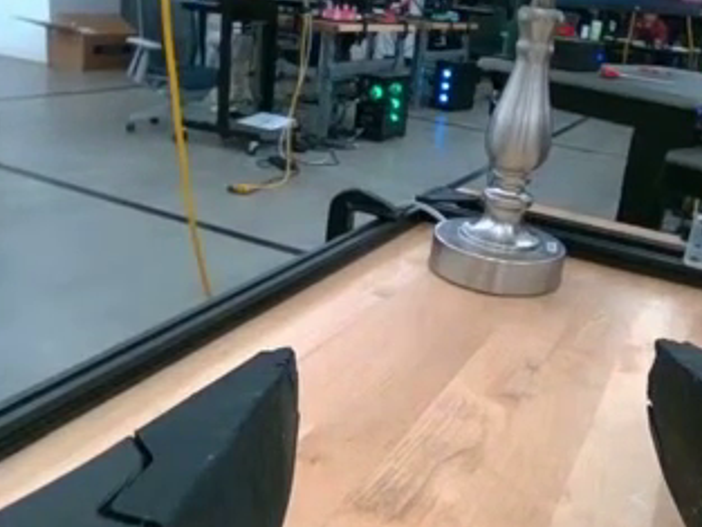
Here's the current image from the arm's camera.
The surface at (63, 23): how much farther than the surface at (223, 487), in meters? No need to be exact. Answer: 4.51 meters behind.
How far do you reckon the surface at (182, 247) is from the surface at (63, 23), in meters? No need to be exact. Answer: Approximately 2.88 meters.
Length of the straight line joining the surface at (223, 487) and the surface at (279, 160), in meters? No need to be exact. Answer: Just about 3.49 meters.
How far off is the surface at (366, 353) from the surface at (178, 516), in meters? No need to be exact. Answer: It's about 0.43 meters.
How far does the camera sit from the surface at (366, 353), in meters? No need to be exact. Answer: The depth is 0.50 meters.
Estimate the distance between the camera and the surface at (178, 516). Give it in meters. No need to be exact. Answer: Roughly 0.07 meters from the viewpoint.
